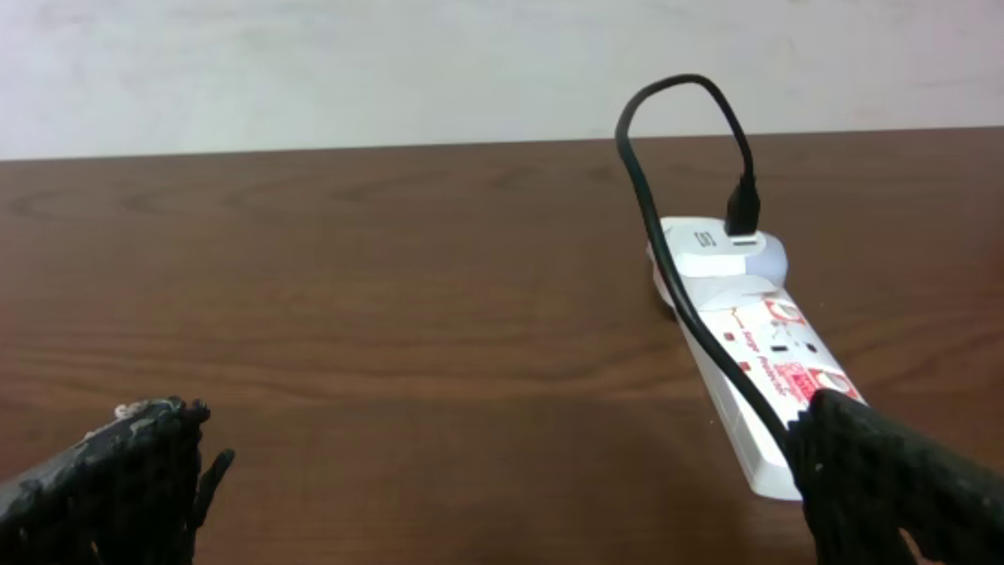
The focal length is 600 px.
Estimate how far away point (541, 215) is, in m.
0.49
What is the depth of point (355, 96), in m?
0.60
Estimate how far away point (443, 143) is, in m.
0.62
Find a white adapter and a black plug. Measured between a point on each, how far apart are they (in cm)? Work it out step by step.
White adapter: pixel (731, 266), depth ≈ 32.4 cm
Black plug: pixel (742, 211), depth ≈ 33.9 cm
Difference in the image plane ≈ 3.3 cm
Depth difference = 33.9 - 32.4 = 1.5 cm
Straight-line distance = √(difference in the image plane² + depth difference²) = √(3.3² + 1.5²) = 3.6 cm
